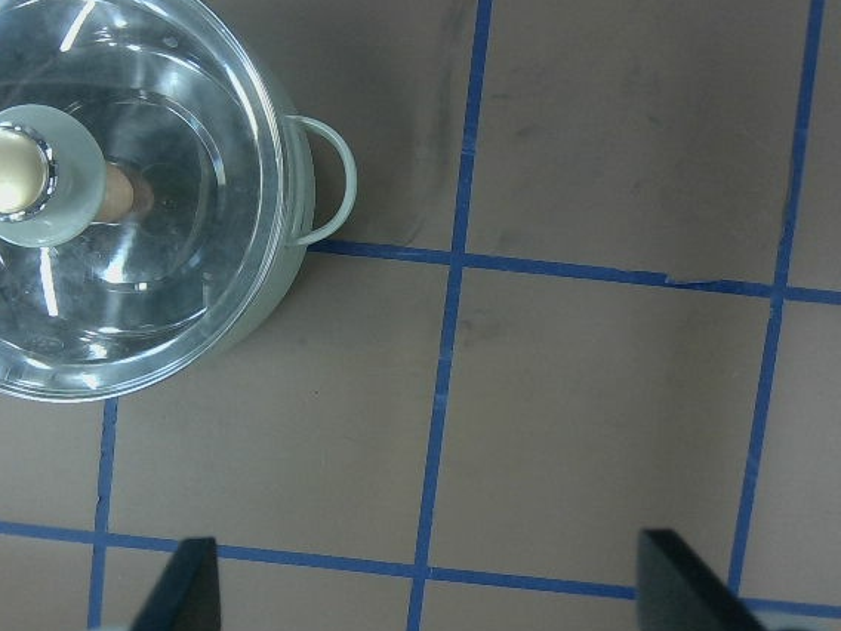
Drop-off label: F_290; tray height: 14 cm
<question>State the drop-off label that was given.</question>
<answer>The drop-off label is F_290.</answer>
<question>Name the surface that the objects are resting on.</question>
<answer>A beige surface with blue grid lines</answer>
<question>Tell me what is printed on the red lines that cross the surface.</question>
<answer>The lines crossing the surface are blue, not red, and nothing legible is printed on them.</answer>
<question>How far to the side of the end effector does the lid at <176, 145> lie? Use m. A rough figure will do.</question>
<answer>left by 0.14</answer>
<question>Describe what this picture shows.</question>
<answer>A pot with a clear glass lid and a pale loop handle sits on a beige surface marked with a grid of blue lines, with dark gripper tips at the bottom edge.</answer>
